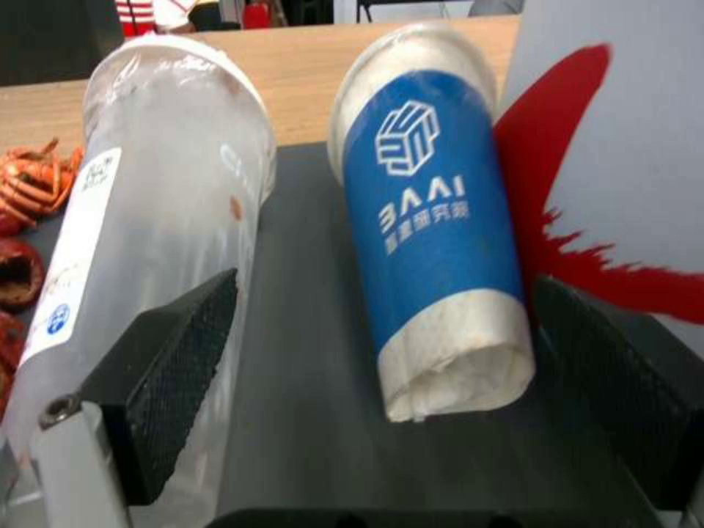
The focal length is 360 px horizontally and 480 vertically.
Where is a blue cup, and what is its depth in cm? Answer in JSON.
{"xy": [433, 219], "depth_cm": 12.8}
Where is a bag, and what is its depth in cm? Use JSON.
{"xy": [631, 147], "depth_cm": 10.8}
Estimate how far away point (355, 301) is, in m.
0.187
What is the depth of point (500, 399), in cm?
14.3
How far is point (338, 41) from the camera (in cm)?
42.0
